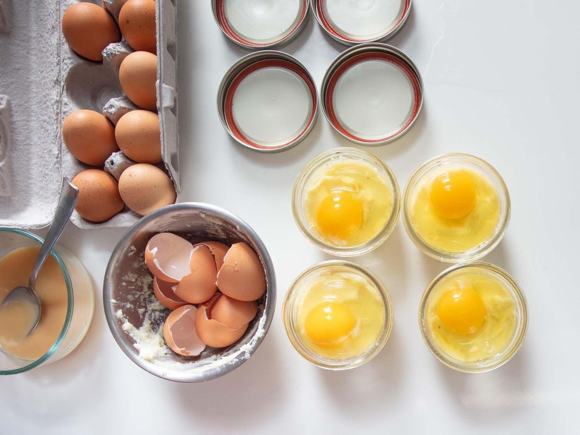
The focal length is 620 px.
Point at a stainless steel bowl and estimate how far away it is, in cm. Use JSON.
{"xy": [137, 300], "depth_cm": 50.7}
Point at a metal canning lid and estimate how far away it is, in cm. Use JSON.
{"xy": [372, 93], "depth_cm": 52.4}
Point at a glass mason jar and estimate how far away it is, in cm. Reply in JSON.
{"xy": [298, 298], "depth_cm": 51.2}
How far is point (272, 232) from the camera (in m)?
0.530
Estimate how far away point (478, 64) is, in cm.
52.9
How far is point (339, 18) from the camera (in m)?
0.528
